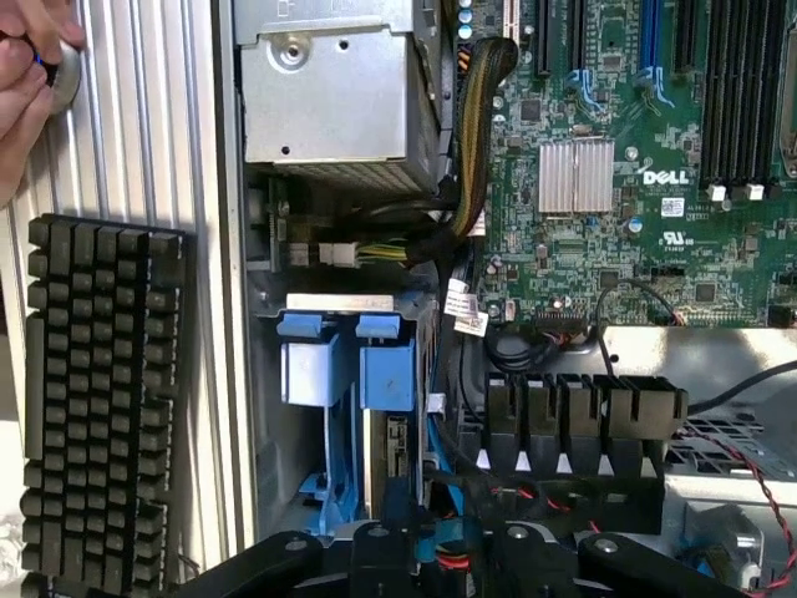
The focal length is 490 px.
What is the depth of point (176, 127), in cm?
36.1
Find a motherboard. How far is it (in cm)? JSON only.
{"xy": [643, 112], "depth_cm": 29.3}
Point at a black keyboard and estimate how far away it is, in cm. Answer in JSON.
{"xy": [106, 376], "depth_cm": 35.6}
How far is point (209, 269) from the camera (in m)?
0.37
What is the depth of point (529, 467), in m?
0.25
